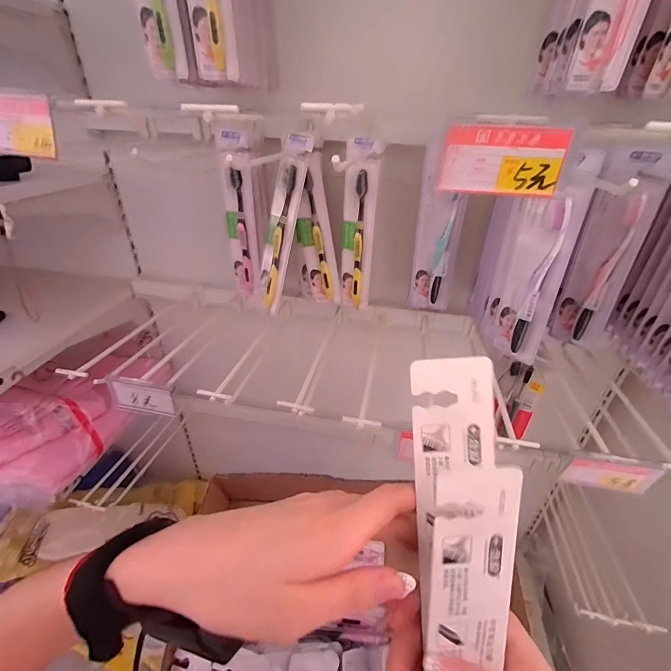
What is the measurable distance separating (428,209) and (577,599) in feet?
2.08

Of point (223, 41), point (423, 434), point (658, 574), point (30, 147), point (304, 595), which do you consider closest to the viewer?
point (304, 595)

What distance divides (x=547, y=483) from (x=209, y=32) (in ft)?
3.66

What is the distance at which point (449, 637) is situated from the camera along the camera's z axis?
0.636 feet

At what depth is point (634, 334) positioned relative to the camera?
0.47 meters

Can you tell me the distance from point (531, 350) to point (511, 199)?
7.00 inches

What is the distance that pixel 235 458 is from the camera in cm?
113.8

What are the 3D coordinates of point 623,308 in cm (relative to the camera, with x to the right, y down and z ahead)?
(39.1, -3.7, 49.6)

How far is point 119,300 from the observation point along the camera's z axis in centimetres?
68.8

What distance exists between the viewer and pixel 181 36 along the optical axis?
0.37 metres

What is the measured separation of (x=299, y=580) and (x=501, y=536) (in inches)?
4.07

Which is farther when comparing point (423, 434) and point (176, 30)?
point (176, 30)

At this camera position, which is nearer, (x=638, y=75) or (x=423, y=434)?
(x=423, y=434)

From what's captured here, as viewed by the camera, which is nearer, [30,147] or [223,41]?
[30,147]

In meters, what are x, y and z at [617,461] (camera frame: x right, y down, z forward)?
(0.263, 0.118, 0.341)

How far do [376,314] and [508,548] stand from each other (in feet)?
1.52

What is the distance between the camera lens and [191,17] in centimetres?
35.6

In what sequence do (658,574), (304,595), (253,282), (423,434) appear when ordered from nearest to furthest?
(304,595), (423,434), (253,282), (658,574)

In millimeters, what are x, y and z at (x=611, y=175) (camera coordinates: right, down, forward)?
(301, -174, 397)

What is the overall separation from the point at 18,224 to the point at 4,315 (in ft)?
0.63

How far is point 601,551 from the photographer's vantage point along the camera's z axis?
23.56 inches

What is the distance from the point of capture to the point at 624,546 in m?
0.75

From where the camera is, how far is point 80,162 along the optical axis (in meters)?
0.57
